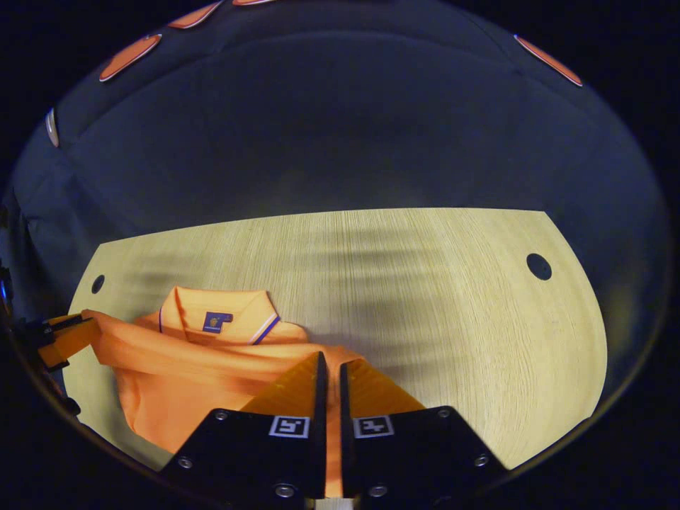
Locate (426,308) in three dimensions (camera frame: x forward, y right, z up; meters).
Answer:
(0.293, 0.120, -0.083)

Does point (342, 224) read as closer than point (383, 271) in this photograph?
No

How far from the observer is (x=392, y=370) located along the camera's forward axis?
0.772ft

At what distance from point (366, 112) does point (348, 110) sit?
2.1 cm

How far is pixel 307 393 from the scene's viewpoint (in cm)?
9.4

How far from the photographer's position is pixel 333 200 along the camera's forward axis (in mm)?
374

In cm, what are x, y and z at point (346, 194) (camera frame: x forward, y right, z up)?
(36.0, 1.2, 11.2)

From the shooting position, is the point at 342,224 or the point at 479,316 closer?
the point at 479,316

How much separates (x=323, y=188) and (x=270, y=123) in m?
0.14

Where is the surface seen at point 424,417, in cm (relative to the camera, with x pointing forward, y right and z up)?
(6.5, 3.6, -7.4)

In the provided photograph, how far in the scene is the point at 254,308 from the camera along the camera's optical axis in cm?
29.4

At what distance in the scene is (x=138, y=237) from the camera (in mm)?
451

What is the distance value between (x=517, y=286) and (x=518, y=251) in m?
0.10

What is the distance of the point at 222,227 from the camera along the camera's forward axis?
445mm

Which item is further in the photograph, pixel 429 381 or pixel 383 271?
pixel 383 271

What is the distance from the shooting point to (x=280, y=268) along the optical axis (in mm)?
360

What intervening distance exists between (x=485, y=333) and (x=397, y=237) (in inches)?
9.23

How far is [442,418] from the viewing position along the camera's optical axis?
0.204 feet

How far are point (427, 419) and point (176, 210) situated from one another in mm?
477

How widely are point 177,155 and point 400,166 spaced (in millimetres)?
332

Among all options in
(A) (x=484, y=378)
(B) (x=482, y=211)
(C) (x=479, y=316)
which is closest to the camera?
(A) (x=484, y=378)

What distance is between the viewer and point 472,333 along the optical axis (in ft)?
0.84

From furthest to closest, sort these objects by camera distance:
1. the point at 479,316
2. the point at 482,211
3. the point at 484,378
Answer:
1. the point at 482,211
2. the point at 479,316
3. the point at 484,378
